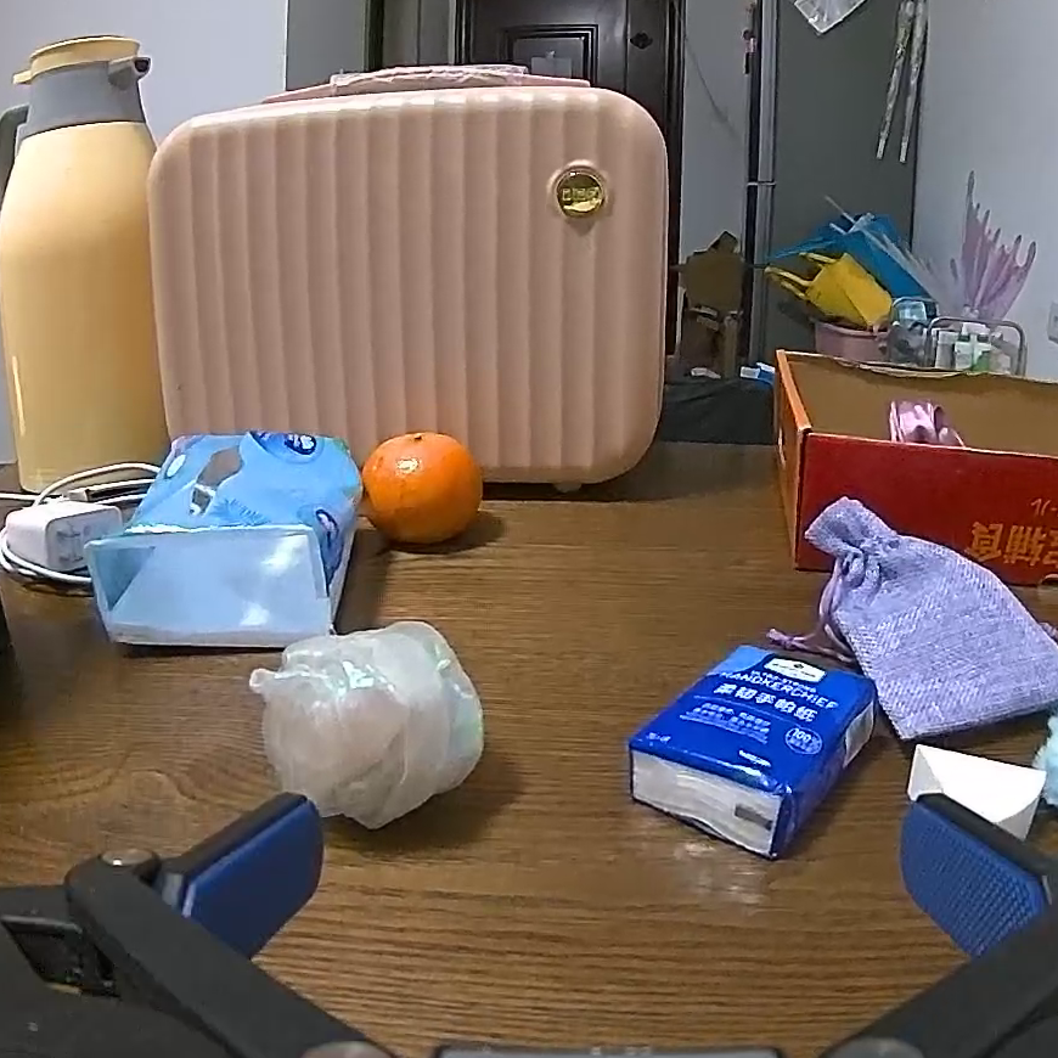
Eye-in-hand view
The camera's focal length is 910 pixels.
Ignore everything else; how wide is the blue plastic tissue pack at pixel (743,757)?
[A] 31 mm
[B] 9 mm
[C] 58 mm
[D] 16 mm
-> [C]
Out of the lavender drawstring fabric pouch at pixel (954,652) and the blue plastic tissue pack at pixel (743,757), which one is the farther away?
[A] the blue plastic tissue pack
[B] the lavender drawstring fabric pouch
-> [B]
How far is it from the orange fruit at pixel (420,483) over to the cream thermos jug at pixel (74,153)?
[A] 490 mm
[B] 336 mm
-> [B]
